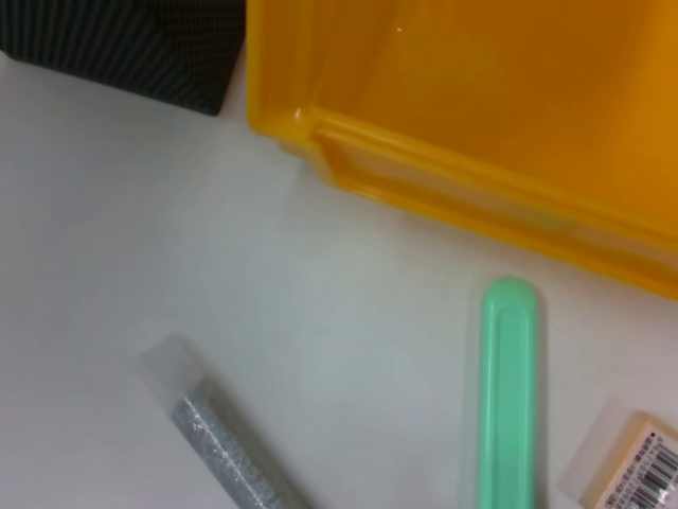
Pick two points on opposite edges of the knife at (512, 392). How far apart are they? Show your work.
Physical span ≈ 1.6 cm
Endpoints: (481, 392), (536, 393)
Span in the image = √((536 − 481)² + (393 − 392)²) = 55 px
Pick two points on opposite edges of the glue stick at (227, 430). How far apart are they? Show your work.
Physical span ≈ 1.7 cm
Endpoints: (197, 453), (245, 417)
Span in the image = √((245 − 197)² + (453 − 417)²) = 60 px
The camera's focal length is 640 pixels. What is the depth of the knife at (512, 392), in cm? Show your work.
Distance from the camera = focal length × physical span ÷ span in the image = 640 × 1.6 ÷ 55 = 18.6 cm
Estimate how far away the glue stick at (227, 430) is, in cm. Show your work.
Distance from the camera = focal length × physical span ÷ span in the image = 640 × 1.7 ÷ 60 = 18.1 cm
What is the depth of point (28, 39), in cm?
18.3
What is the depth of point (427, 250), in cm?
19.7
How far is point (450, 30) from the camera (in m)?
0.204
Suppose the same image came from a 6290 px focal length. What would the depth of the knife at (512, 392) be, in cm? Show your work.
Distance from the camera = focal length × physical span ÷ span in the image = 6290 × 1.6 ÷ 55 = 183.0 cm
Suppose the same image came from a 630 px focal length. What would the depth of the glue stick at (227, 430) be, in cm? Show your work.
Distance from the camera = focal length × physical span ÷ span in the image = 630 × 1.7 ÷ 60 = 17.9 cm
